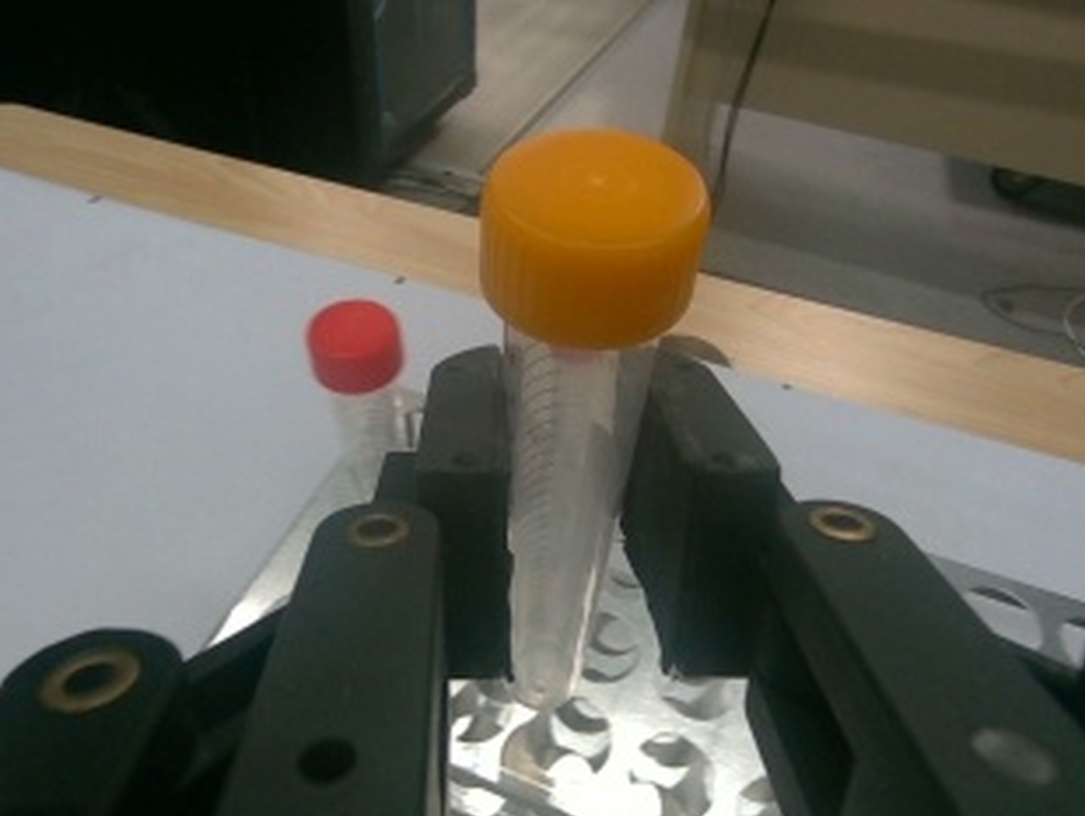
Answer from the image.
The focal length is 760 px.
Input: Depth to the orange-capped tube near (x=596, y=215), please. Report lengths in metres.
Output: 0.059 m
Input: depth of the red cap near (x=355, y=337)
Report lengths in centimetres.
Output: 16.7 cm
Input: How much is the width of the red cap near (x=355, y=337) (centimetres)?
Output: 2.0 cm
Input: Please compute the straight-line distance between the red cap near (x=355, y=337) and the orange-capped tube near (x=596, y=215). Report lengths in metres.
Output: 0.115 m
